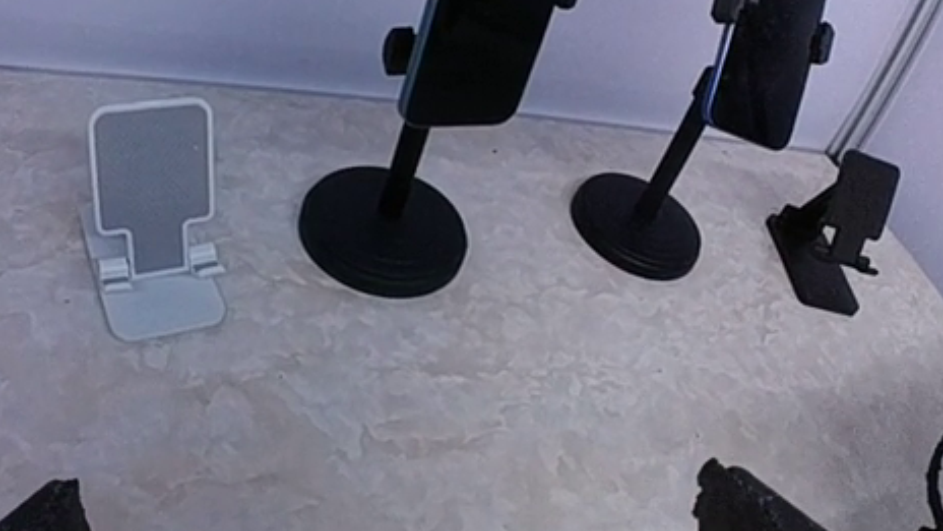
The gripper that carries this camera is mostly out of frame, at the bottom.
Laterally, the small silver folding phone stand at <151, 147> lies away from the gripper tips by 118 millimetres to the left.
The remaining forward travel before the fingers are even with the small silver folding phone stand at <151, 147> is 256 millimetres.
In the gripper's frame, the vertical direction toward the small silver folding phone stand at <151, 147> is down.
